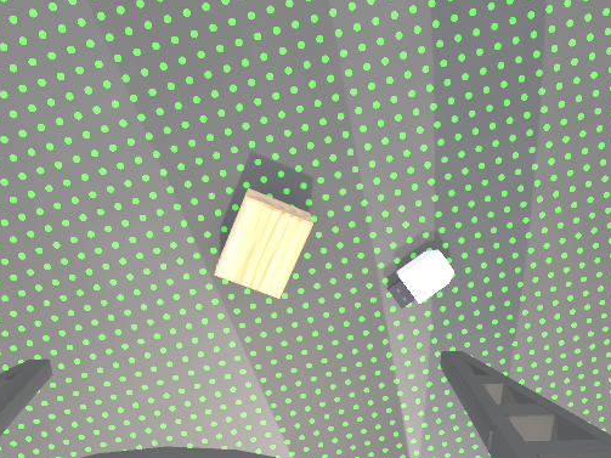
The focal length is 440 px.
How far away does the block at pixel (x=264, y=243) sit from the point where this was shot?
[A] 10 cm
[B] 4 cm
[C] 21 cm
[C] 21 cm
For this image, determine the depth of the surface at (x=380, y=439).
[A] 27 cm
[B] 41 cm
[A] 27 cm
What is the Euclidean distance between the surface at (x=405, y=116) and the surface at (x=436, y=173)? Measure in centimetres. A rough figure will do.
3 cm
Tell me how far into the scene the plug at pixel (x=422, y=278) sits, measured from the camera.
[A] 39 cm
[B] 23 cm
[B] 23 cm
